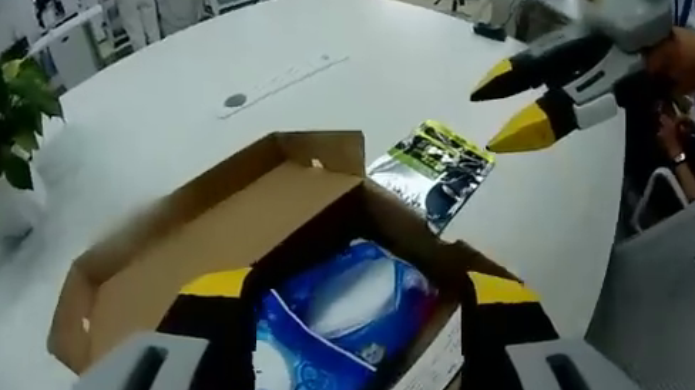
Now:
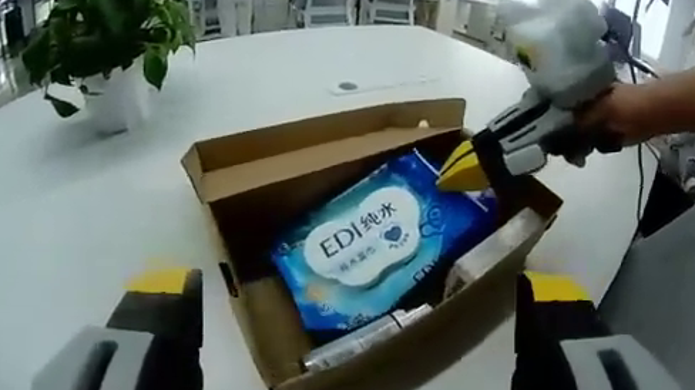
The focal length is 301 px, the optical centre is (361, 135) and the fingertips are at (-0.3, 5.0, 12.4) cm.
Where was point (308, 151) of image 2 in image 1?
[192, 231]
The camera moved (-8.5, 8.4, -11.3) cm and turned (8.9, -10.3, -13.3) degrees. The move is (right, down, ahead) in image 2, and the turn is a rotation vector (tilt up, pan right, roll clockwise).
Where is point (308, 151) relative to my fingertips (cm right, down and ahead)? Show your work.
In image 1: (192, 231)
Lens distortion: too large to triangulate
Depth by eye ≈ 38.0 cm
Right of the camera = (x − centre x) × depth ÷ focal length = (308 − 361) × 38.0 ÷ 301 = -6.7 cm
Down from the camera = (y − centre y) × depth ÷ focal length = (151 − 135) × 38.0 ÷ 301 = 2.0 cm
Offset = (right, down, depth) − fingertips = (-6.7, 2.0, 38.0) − (-0.3, 5.0, 12.4) = (-6.4, -3.0, 25.6) cm
Is that point where the fingertips would close? no
